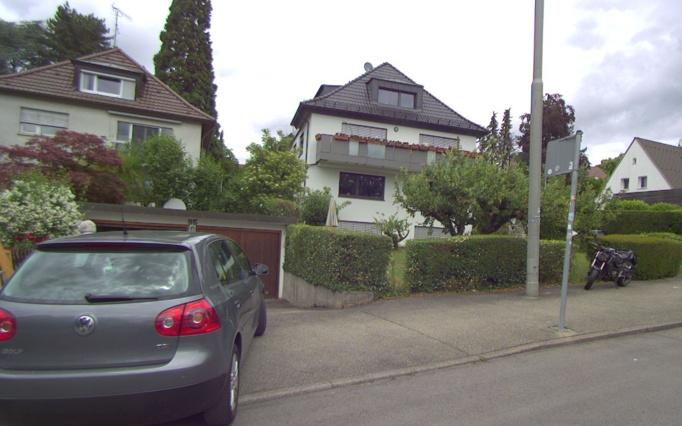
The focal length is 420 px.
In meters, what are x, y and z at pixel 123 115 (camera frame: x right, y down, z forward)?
(-11.77, -5.06, 23.91)

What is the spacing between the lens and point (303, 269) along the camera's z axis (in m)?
10.7

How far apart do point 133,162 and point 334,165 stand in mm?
10762

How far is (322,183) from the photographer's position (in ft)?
78.5

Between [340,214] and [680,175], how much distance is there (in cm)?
4149

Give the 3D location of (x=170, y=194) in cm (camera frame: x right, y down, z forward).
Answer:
(-719, -73, 1836)

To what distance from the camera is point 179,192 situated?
17856 millimetres

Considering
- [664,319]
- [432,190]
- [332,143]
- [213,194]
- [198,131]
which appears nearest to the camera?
[664,319]

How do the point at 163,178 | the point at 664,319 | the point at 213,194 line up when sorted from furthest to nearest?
1. the point at 213,194
2. the point at 163,178
3. the point at 664,319

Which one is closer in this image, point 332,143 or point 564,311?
point 564,311

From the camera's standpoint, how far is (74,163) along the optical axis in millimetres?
14257

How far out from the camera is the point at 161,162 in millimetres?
17503

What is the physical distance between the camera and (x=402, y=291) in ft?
29.5

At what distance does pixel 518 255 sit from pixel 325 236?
15.8ft

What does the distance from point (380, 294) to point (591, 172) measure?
7382 centimetres

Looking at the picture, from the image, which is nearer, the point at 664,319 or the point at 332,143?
the point at 664,319

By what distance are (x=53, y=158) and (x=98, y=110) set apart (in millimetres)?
11834

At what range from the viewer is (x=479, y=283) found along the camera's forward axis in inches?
384

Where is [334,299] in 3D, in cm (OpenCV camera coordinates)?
(-12, 173, 871)

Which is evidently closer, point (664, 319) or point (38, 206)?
point (664, 319)

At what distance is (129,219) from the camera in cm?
1179

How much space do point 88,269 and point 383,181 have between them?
73.2 feet

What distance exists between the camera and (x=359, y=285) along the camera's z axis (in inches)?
339
